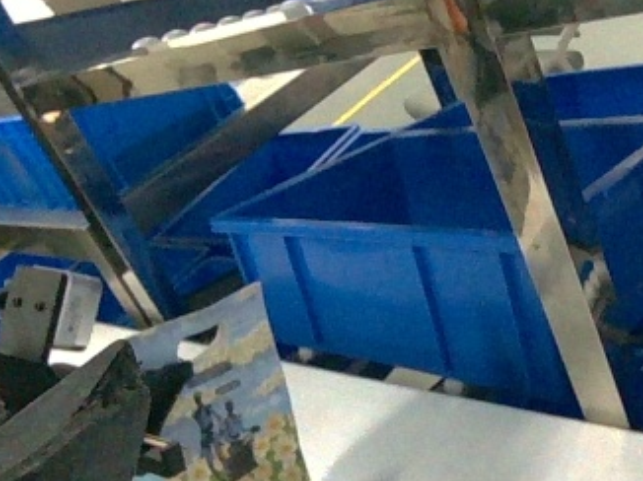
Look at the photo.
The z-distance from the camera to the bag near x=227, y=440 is 20.0 in.
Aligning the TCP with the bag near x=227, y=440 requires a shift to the left.
